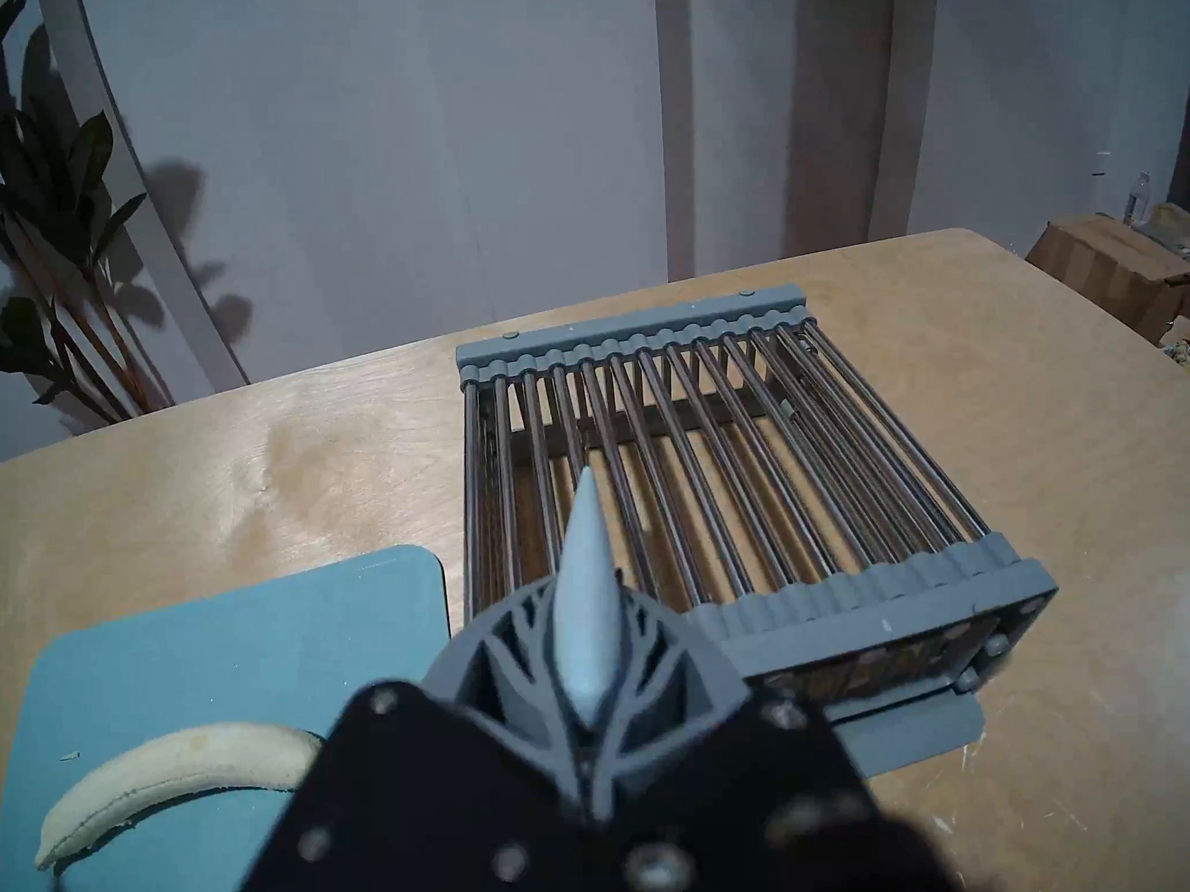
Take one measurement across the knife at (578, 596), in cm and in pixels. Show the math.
Real size ≈ 1.3 cm
Edges: (553, 597), (621, 596)
Apparent size = √((621 − 553)² + (597 − 596)²) = 68 px
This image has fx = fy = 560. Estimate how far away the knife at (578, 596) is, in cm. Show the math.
Distance = focal length × real size / apparent size = 560 × 1.3 / 68 = 10.7 cm
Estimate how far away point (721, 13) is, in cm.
135.1
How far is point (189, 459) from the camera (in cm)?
43.2
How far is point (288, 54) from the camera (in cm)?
118.0
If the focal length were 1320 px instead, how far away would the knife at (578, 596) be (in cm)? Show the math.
Distance = focal length × real size / apparent size = 1320 × 1.3 / 68 = 25.2 cm
